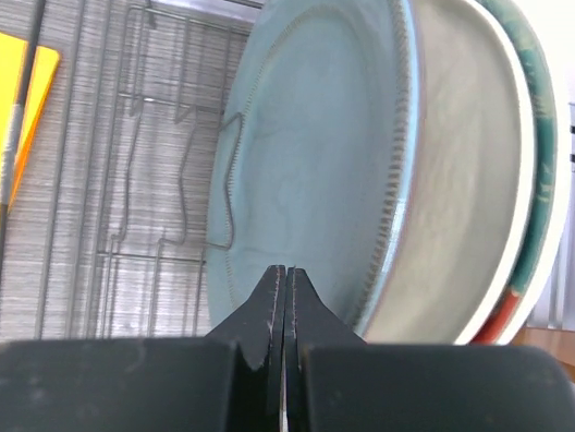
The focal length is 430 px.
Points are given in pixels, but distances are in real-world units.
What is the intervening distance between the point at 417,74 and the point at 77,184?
0.26 m

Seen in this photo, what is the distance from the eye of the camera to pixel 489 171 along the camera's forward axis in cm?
16.3

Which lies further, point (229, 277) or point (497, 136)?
point (229, 277)

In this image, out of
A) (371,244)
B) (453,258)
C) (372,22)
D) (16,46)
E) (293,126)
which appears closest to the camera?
(371,244)

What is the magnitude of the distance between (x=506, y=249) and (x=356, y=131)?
0.07m

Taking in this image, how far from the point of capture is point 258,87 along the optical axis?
0.25 m

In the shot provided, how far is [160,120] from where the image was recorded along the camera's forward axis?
0.32m

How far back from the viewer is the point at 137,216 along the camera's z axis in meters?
0.31

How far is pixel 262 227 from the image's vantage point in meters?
0.22

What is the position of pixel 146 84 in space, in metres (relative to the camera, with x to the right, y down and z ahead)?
(-0.104, -0.096, 0.316)

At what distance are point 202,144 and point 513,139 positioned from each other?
0.747 feet

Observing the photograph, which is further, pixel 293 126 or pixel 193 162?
pixel 193 162

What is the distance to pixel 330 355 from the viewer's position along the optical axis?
3.3cm

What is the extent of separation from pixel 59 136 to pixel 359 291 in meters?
0.26

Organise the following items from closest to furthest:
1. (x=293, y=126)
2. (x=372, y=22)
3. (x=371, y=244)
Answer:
1. (x=371, y=244)
2. (x=372, y=22)
3. (x=293, y=126)

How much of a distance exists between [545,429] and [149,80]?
33.1 cm

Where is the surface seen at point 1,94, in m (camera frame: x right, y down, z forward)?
(-0.191, -0.081, 0.287)

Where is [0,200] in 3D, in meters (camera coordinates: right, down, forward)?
(-0.127, -0.007, 0.189)

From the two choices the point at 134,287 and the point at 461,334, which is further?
the point at 134,287

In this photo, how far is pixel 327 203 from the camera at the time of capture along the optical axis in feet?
0.56

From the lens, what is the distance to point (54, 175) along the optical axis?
29.9 cm

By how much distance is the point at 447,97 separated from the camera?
0.19 m

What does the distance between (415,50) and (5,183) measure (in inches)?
6.99
